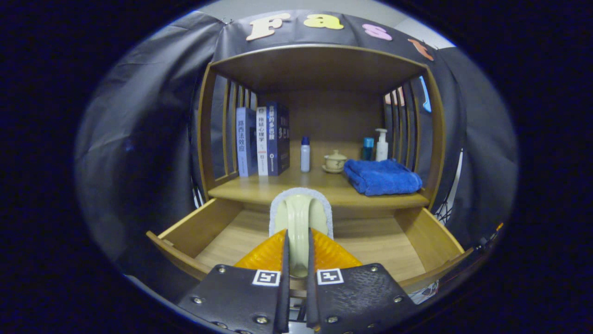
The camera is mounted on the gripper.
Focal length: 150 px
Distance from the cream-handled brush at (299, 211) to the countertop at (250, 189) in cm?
23.8 cm
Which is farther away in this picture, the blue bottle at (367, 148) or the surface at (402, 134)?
the blue bottle at (367, 148)
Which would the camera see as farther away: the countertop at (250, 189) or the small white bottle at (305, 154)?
the small white bottle
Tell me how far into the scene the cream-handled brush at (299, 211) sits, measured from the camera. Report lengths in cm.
14.8 cm
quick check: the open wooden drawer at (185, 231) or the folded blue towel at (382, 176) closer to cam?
the open wooden drawer
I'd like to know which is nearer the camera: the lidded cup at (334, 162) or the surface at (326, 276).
the surface at (326, 276)
